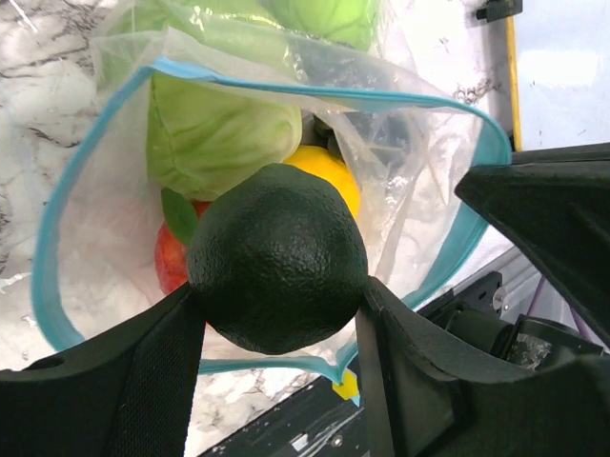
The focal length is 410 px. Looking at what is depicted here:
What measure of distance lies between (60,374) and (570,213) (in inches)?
5.35

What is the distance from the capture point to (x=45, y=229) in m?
0.208

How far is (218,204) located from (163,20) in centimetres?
7.5

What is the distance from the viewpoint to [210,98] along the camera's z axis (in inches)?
6.25

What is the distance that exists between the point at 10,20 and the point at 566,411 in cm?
24.7

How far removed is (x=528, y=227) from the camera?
0.136 metres

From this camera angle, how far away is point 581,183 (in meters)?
0.118

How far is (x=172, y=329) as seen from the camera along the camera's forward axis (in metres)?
0.103

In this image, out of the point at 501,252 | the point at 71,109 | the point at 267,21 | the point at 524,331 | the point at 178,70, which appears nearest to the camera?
the point at 178,70

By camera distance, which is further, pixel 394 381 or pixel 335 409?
pixel 335 409

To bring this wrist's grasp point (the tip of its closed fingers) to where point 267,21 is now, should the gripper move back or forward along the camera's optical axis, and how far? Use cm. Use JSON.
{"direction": "forward", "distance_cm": 1.9}

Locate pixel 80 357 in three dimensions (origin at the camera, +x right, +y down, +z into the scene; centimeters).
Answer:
(-4.2, 2.4, 7.7)

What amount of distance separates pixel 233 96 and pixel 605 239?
13.4 cm

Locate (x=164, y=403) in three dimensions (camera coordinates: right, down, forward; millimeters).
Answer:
(-33, 41, 96)

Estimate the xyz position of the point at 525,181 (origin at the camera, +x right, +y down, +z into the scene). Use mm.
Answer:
(69, -15, 129)

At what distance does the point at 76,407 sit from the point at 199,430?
0.272m

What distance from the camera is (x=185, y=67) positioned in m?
0.140

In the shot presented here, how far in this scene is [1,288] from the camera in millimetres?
207

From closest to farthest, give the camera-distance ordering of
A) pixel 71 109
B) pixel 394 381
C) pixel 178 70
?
pixel 394 381 < pixel 178 70 < pixel 71 109

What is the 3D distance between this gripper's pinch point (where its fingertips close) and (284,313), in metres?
0.042

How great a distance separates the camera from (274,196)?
0.373 feet

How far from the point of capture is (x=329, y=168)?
23.4 centimetres

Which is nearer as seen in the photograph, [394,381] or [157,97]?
[394,381]

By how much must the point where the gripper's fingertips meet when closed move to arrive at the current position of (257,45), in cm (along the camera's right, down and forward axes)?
(-1.0, -9.3, 1.5)

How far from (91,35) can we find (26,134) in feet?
0.196

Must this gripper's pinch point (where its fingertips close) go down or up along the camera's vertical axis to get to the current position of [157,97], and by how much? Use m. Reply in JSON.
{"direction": "up", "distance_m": 0.069}

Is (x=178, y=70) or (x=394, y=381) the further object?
(x=178, y=70)
